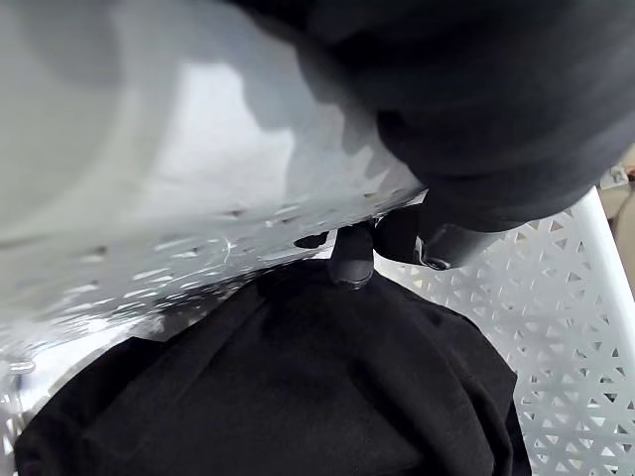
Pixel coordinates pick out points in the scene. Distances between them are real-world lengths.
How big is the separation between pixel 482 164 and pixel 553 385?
21.6cm

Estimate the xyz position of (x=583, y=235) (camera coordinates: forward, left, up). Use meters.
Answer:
(0.171, -0.147, 0.007)

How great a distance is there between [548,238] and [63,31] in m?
0.224

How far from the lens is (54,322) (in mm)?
98

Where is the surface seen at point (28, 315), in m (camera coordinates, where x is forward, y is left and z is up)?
(0.072, 0.072, -0.016)

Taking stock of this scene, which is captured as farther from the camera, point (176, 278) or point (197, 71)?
point (176, 278)

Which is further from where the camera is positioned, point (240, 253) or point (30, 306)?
point (240, 253)

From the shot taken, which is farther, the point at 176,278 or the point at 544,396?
the point at 544,396

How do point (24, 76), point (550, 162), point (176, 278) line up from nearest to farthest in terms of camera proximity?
point (24, 76), point (550, 162), point (176, 278)

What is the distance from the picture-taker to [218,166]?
0.038m

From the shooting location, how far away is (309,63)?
3.4 centimetres

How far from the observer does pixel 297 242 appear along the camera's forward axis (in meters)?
0.107

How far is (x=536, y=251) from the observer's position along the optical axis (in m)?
0.188

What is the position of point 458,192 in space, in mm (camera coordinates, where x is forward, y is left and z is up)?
(45, -20, 8)

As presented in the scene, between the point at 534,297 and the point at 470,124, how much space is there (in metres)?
0.196

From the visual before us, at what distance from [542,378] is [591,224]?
10.2 centimetres

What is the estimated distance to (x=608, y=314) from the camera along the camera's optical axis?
169mm

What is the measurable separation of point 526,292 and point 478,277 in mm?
29

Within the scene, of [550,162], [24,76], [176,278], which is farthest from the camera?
[176,278]

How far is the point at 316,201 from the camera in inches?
2.60

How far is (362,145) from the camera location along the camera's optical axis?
0.168 ft

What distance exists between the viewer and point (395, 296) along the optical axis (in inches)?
4.35

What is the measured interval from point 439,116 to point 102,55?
0.038 m
